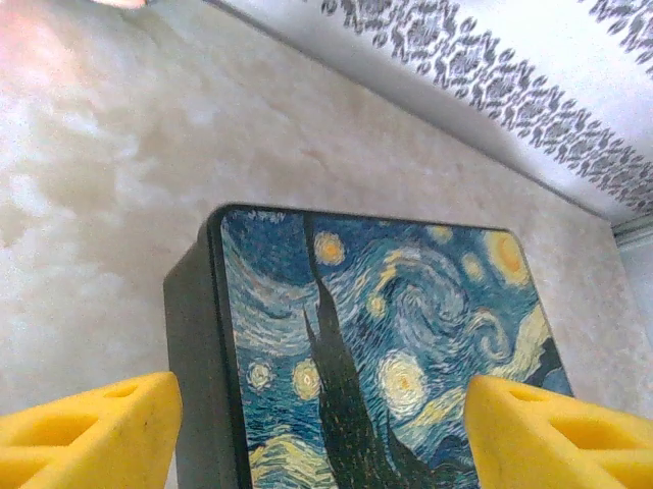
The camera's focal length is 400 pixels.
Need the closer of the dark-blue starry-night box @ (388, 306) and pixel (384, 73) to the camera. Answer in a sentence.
Depth-wise, of the dark-blue starry-night box @ (388, 306) and pixel (384, 73), the nearer is the dark-blue starry-night box @ (388, 306).

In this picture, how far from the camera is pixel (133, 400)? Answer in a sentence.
The estimated depth of pixel (133, 400) from the camera is 7.5 cm.

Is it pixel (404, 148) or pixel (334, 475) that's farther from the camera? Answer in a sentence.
When pixel (404, 148) and pixel (334, 475) are compared by camera distance, the farther is pixel (404, 148).

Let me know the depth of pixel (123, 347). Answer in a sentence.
From the look of it, pixel (123, 347) is 20.9 cm from the camera.

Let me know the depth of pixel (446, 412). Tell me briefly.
From the lens, pixel (446, 412) is about 20.1 cm away.

